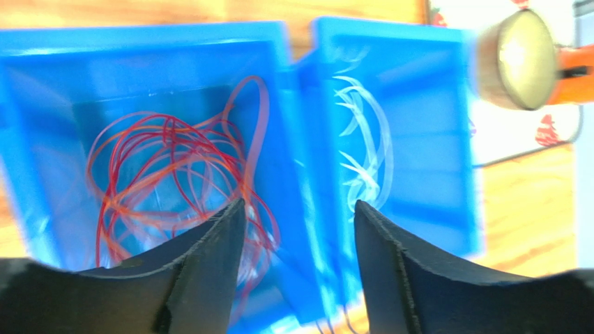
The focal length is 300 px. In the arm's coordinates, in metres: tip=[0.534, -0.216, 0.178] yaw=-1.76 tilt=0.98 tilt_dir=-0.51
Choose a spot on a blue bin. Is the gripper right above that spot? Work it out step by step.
Blue bin: at (382, 71)
Where the gripper would land: (232, 192)
Offset right in the image: about 0.154 m
Offset up in the image: about 0.132 m
Image right, in the arm's axes = (cos(yaw), sin(yaw)) = (cos(-1.76), sin(-1.76)) = (-0.188, -0.982)
Image up, in the arm's axes = (-sin(yaw), cos(yaw)) = (0.982, -0.188)
Move = offset right * image right + offset up * image up = 0.154 * (-0.188, -0.982) + 0.132 * (0.982, -0.188) = (0.101, -0.176) m
Goal = tip + move = (0.534, -0.216) + (0.101, -0.176) = (0.635, -0.392) m
Distance to move = sqrt(0.101^2 + (-0.176)^2) = 0.203 m
Lined up (within 0.02 m)? 0.203 >= 0.02, so no
